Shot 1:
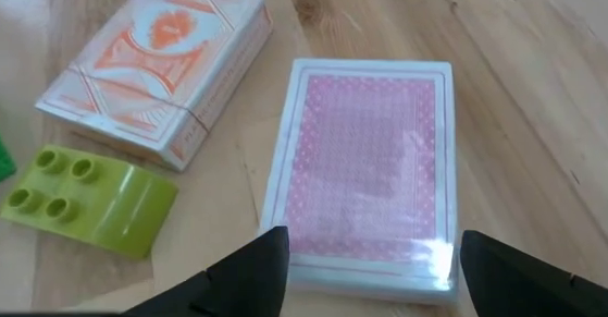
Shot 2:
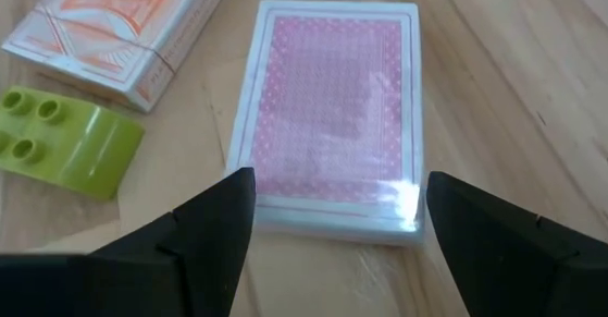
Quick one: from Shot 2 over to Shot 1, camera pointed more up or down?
Up.
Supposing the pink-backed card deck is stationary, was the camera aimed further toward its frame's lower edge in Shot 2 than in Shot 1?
Yes.
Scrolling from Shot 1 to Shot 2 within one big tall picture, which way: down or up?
Down.
